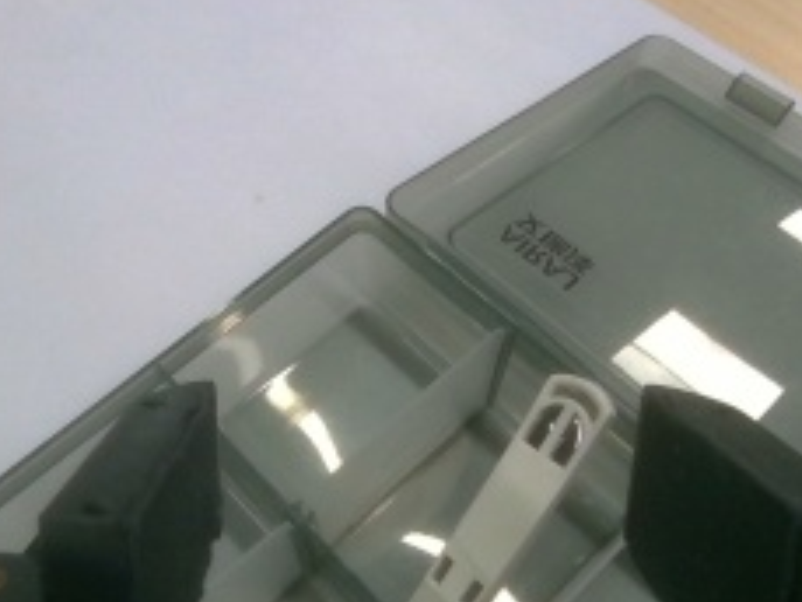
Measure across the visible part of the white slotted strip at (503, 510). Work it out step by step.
Actual span ≈ 1.4 cm
Endpoints: (478, 494), (534, 529)
Span in pixels = sqrt((534 - 478)^2 + (529 - 494)^2) = 66 px
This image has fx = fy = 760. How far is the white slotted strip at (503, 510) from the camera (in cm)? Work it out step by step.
Depth = focal length * actual span / span in pixels = 760 * 1.4 / 66 = 16.1 cm
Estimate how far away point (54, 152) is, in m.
0.252
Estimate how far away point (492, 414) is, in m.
0.204
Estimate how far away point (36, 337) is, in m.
0.221
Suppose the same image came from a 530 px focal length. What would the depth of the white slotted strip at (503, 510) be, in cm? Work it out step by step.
Depth = focal length * actual span / span in pixels = 530 * 1.4 / 66 = 11.2 cm
